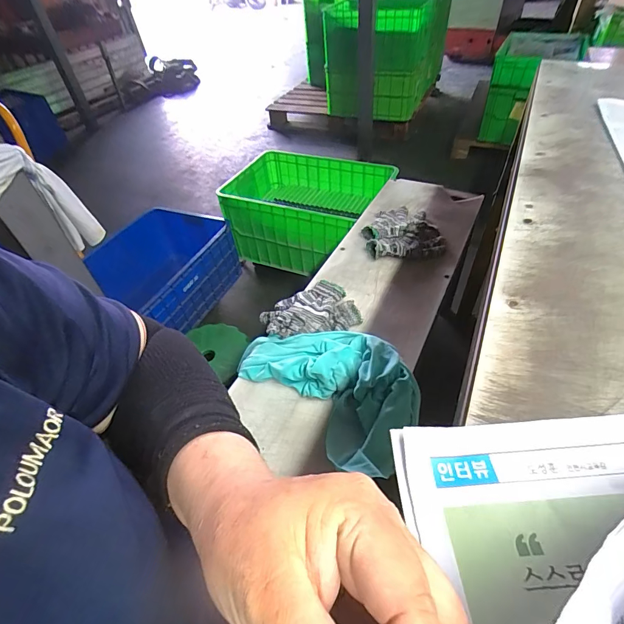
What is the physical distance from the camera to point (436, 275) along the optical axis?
904 millimetres

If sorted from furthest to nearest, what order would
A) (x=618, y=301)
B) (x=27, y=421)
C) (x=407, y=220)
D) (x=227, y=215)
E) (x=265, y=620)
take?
(x=227, y=215) → (x=407, y=220) → (x=618, y=301) → (x=27, y=421) → (x=265, y=620)

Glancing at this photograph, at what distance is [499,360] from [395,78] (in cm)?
245.9

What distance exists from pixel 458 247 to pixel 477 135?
5.747 feet

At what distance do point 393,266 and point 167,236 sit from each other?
118.3 centimetres

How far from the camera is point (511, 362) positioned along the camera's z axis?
0.301 metres

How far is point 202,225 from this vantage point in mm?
1614

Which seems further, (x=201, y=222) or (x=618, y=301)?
(x=201, y=222)

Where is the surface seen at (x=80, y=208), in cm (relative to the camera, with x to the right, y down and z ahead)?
(-43.6, -19.5, 69.9)

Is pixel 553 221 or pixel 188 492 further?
pixel 553 221

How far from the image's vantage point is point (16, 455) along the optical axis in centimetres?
16.0

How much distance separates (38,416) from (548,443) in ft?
0.982

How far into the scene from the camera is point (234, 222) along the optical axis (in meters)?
1.524

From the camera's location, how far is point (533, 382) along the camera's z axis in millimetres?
285

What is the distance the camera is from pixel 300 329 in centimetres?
78.6

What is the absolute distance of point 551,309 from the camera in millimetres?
335

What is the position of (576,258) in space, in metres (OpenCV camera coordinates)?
(0.269, -0.054, 0.378)

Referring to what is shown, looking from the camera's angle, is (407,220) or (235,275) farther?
(235,275)

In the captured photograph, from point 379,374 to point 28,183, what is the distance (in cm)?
67.7

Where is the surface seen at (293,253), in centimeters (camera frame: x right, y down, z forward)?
(-7.5, -23.6, 150.8)

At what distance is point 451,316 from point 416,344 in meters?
0.821

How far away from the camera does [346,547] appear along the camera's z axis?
0.129 meters

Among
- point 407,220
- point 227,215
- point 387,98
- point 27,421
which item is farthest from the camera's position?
point 387,98
